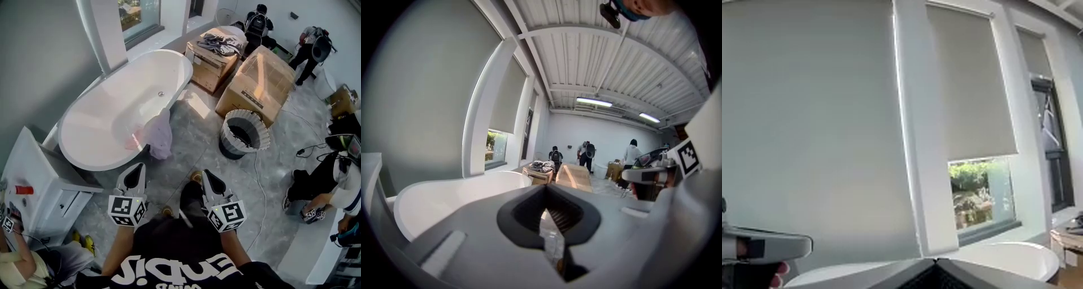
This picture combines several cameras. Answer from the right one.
Question: What's the distance to point <770, 137> from the camera position?
1. 1.18 m 2. 2.12 m
Answer: 1. 1.18 m

Question: The tub near <1006, 257>: more than 0.52 m from the lens or not?
1. No 2. Yes
Answer: 2. Yes

Question: How far away does point <817, 140> sit from the point where this was shot?
1. 2.03 m 2. 1.25 m
Answer: 2. 1.25 m

Question: From where this photo was taken, how far away is point <913, 16>?
1. 1.42 m 2. 2.78 m
Answer: 1. 1.42 m

Question: i need the depth for point <967, 237>
1. 1.42 m 2. 0.67 m 3. 3.05 m
Answer: 1. 1.42 m

